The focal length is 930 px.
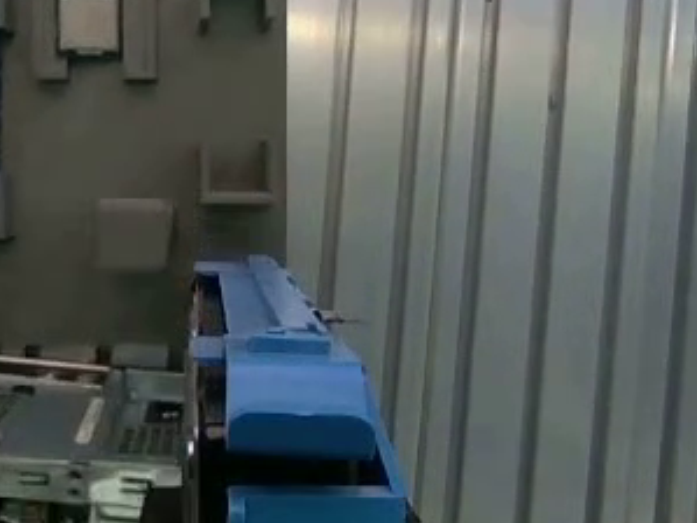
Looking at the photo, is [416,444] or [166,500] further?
[416,444]

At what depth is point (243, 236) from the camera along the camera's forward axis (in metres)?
0.500

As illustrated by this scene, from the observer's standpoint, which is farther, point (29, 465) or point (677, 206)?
point (677, 206)

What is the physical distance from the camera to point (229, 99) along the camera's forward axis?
19.45 inches

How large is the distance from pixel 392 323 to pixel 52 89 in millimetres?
227

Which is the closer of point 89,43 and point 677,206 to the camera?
point 89,43

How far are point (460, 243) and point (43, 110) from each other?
0.792 feet

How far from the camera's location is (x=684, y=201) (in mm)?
550

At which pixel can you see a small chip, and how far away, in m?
(85, 22), 0.470 m

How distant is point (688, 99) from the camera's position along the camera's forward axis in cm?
54.3

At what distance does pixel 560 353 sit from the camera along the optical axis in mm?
546

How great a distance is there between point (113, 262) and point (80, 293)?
2.5 cm

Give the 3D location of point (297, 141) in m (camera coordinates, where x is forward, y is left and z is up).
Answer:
(0.511, 0.029, 0.067)

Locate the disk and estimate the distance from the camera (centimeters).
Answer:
[280,442], 11.4 centimeters

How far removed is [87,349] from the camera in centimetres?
50.0

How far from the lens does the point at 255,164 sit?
48.5 centimetres

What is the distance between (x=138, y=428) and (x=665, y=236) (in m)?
0.311

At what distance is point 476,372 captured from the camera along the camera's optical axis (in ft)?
1.772

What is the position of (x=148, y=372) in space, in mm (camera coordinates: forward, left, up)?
(504, 110, -61)
